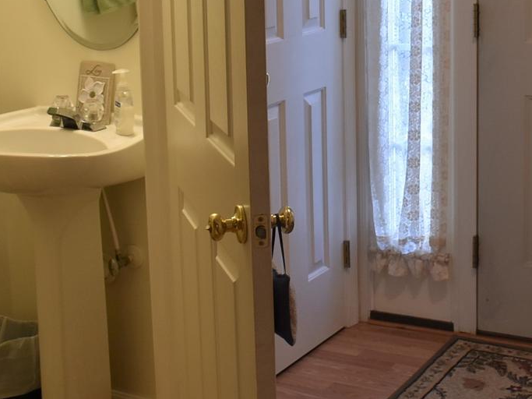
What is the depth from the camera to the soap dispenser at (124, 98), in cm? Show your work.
Edges: (124, 68), (124, 135)
Physical span across the view ≈ 17.3 cm
Span in the image = 135 - 68 = 67 px
Focal length ≈ 1200 px
Depth = focal length * physical span / span in the image = 1200 * 17.3 / 67 = 309.9 cm
